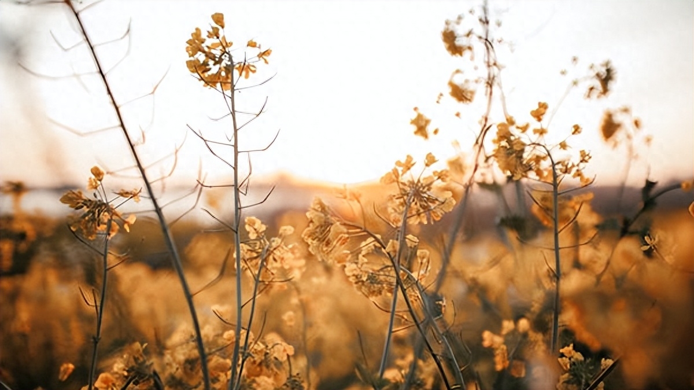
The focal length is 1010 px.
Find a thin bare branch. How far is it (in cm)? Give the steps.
Location: (217, 276)
Edges: (194, 295), (230, 247)
Span in the image = sqrt((230 - 194)^2 + (295 - 247)^2) = 60 px
Real span: about 4.4 cm
Distance from the camera = focal length * real span / span in the image = 1010 * 4.4 / 60 = 74.1 cm
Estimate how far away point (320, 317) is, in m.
0.751
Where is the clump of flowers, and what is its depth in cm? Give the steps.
Location: (535, 151)
Edges: (495, 138), (590, 179)
Span in the image = sqrt((590 - 495)^2 + (179 - 138)^2) = 103 px
Real span: about 8.0 cm
Distance from the camera = focal length * real span / span in the image = 1010 * 8.0 / 103 = 78.4 cm
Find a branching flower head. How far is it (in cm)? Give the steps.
Location: (220, 56)
Edges: (186, 47), (266, 63)
Span in the image = sqrt((266 - 186)^2 + (63 - 47)^2) = 82 px
Real span: about 5.6 cm
Distance from the camera = focal length * real span / span in the image = 1010 * 5.6 / 82 = 69.0 cm
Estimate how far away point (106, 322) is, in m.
0.708
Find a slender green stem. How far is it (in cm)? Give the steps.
Location: (556, 254)
Edges: (546, 148), (556, 352)
Span in the image = sqrt((556 - 546)^2 + (352 - 148)^2) = 204 px
Real span: about 16.2 cm
Distance from the camera = focal length * real span / span in the image = 1010 * 16.2 / 204 = 80.2 cm
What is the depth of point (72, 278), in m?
0.702
